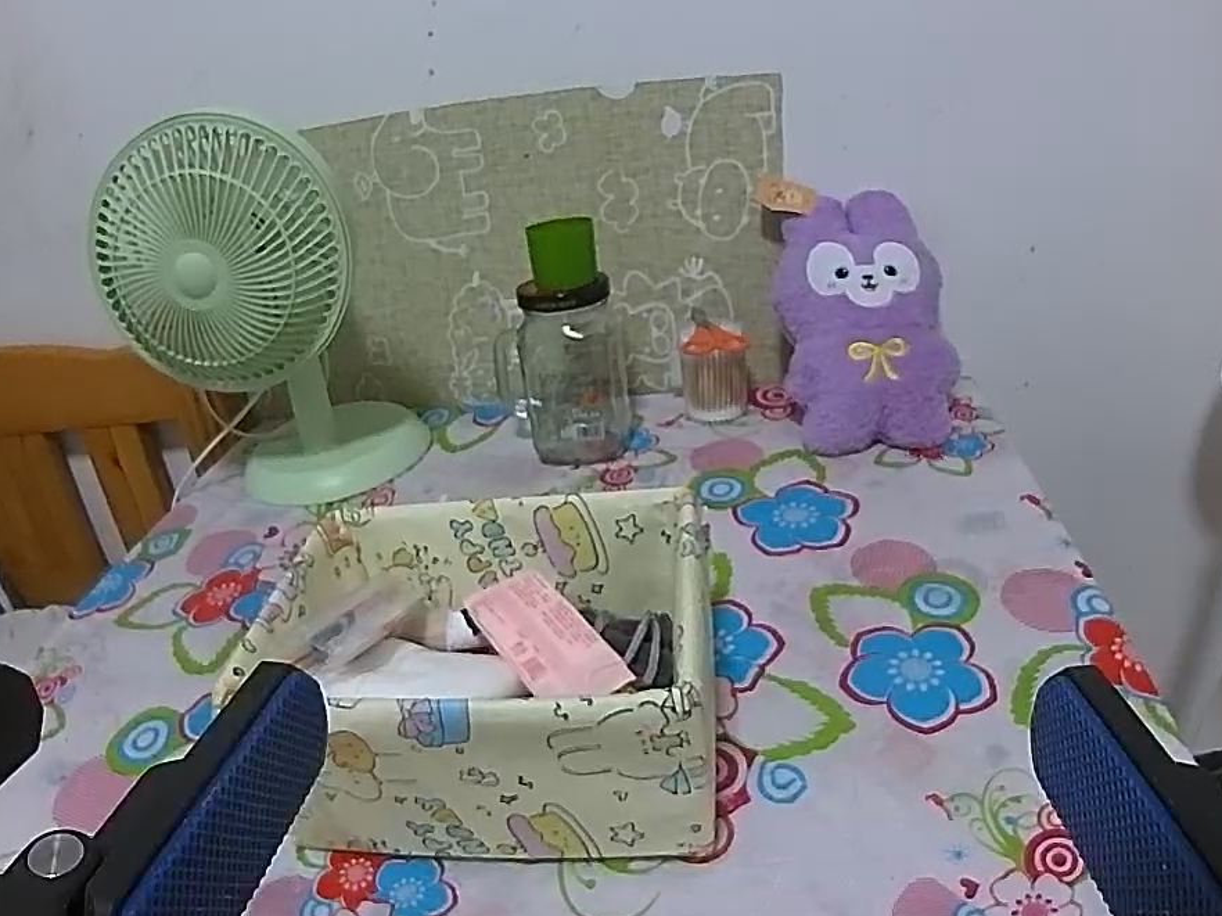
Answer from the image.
Which way do you tap the purple plush rabbit, left or right in this view, to open the gap between it and the pink packet seen at 532,627?
right
To push the purple plush rabbit toward the pink packet seen at 532,627, should I put my hand on the right or left side of the purple plush rabbit, as seen from the camera?
right
If a cord tied at the lens exactly reached the purple plush rabbit, would it be too short for the pink packet seen at 532,627?
no
Suppose someone stood far beyond both objects, looking straight back toward the camera. Which would be nearer to them, the pink packet seen at 532,627 or the purple plush rabbit?
the purple plush rabbit
